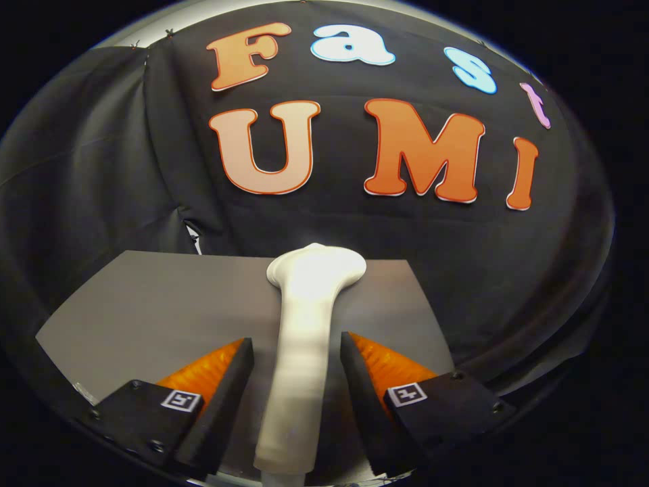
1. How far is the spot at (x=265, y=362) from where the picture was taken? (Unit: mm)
144
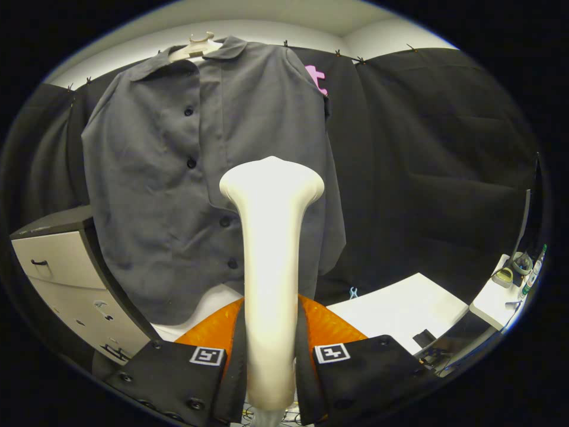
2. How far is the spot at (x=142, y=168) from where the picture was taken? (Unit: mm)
229
